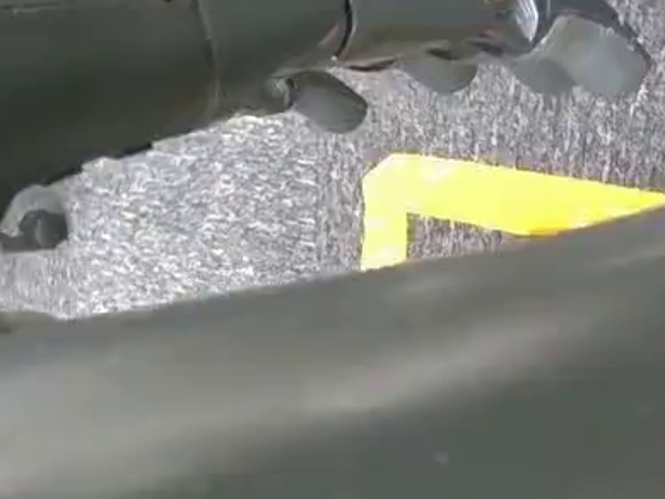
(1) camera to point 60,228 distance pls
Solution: Looking through the camera, point 60,228 is about 76.7 centimeters away.
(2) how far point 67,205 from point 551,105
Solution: Point 551,105 lies at a distance from point 67,205 of about 50.6 centimeters.
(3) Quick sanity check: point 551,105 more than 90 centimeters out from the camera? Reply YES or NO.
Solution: NO
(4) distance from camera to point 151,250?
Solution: The distance between the lens and point 151,250 is 68.7 centimeters.
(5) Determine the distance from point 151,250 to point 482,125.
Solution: Measured point to point, point 151,250 and point 482,125 are 35.1 centimeters apart.
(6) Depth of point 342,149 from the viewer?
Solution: The depth of point 342,149 is 52.7 centimeters.
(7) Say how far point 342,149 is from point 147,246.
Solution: In the real scene, point 342,149 and point 147,246 are separated by 24.4 centimeters, point to point.
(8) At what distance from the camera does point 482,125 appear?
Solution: The depth of point 482,125 is 45.2 centimeters.
